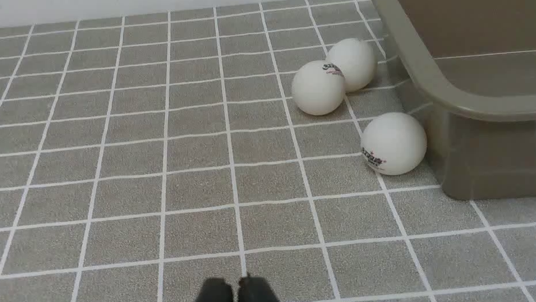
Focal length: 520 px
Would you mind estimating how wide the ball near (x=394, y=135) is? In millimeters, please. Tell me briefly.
roughly 40 millimeters
